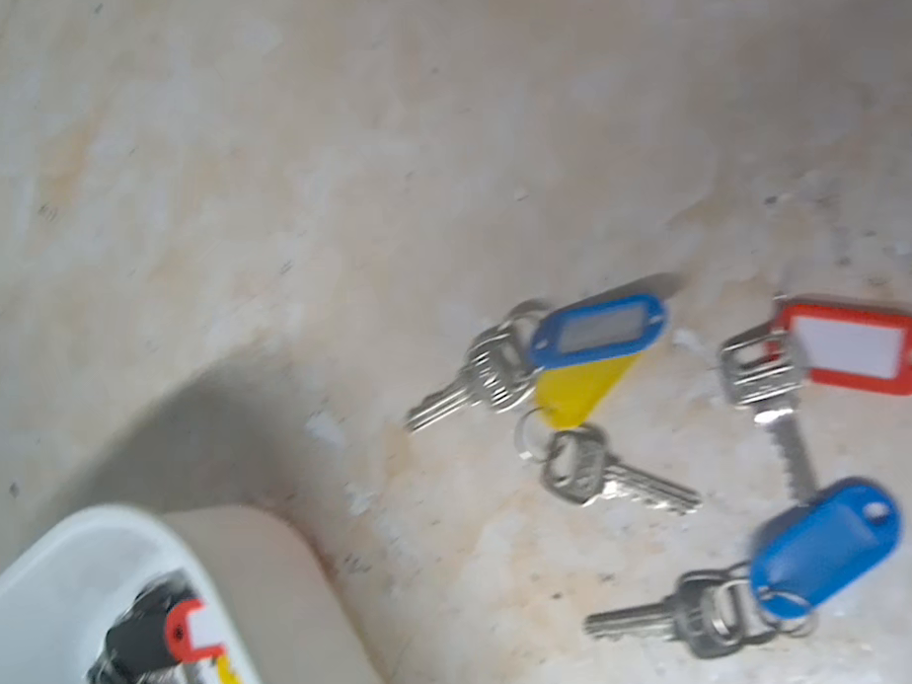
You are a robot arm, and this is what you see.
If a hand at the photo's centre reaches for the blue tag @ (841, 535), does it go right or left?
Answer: Right
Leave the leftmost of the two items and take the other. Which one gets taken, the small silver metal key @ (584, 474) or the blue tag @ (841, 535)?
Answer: The blue tag
